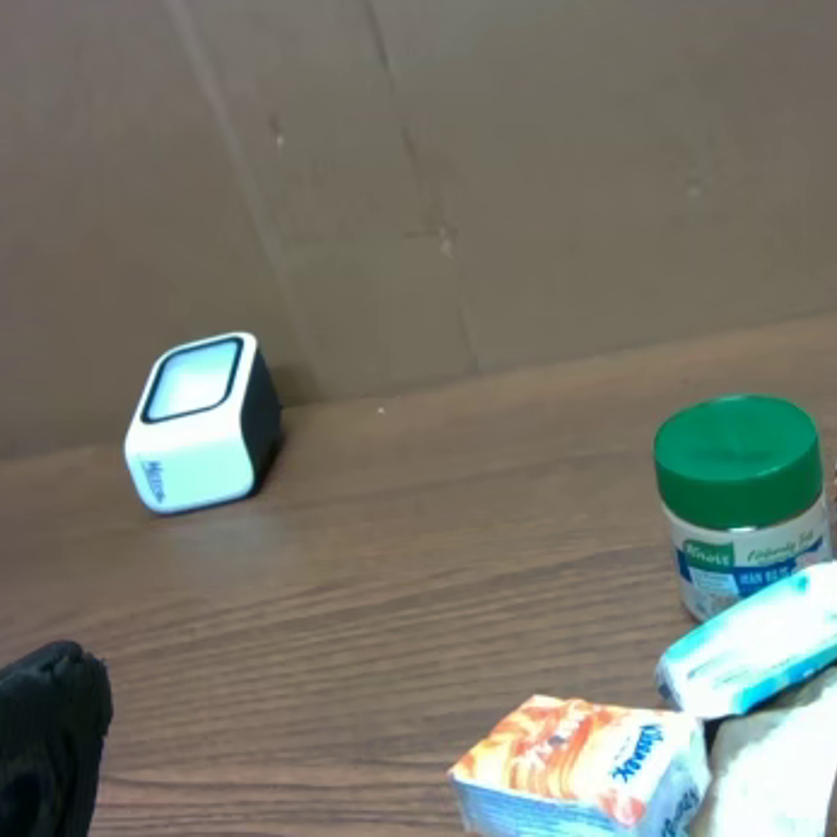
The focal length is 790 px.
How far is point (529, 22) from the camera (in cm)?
52.7
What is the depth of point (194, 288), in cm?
67.0
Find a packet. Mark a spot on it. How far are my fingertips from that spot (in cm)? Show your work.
Where the fingertips would meet: pixel (507, 686), depth ≈ 9.5 cm
Packet: pixel (582, 768), depth ≈ 24.3 cm
Ahead = object depth − fingertip depth = 24.3 − 9.5 = 14.8 cm
Right of the fingertips ≈ 2.3 cm
Down from the fingertips ≈ 8.0 cm
Distance = √(ahead² + right² + down²) = √(14.8² + 2.3² + 8.0²) = 17.0 cm
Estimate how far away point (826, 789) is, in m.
0.242
